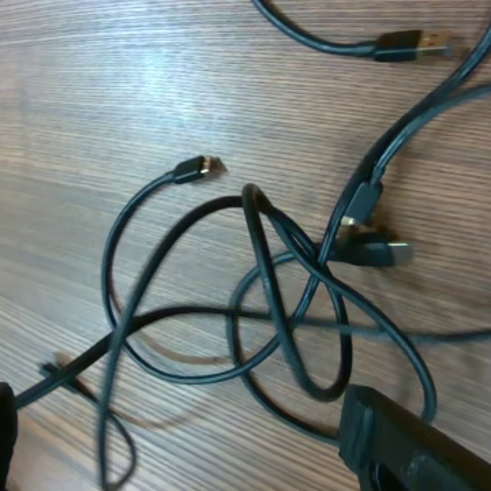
Query: Up or down from the gripper's aim in the wrist cam: how far to the small plug at (405, 45)? Tell me briefly.
Result: 7.1cm up in the wrist view.
